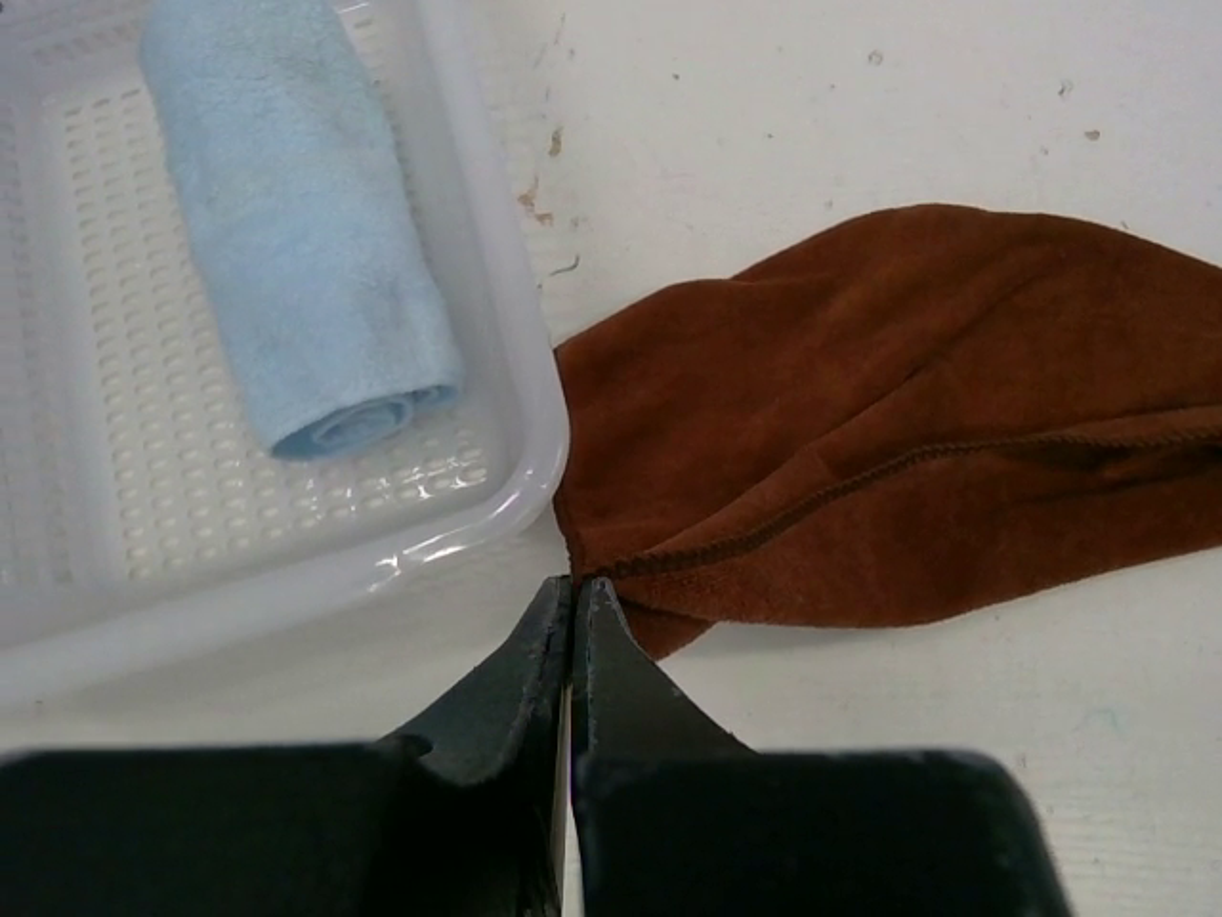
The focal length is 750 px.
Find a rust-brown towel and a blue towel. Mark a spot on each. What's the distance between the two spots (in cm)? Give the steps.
Rust-brown towel: pixel (944, 411), depth ~ 31.2 cm
Blue towel: pixel (329, 306), depth ~ 27.5 cm
Offset across the image ~ 24.7 cm
Depth offset = 31.2 - 27.5 = 3.7 cm
Straight-line distance = sqrt(offset across the image**2 + depth offset**2) = sqrt(24.7**2 + 3.7**2) = 25.0 cm
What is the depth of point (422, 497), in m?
0.330
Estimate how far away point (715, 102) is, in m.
0.362
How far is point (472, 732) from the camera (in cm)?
7.6
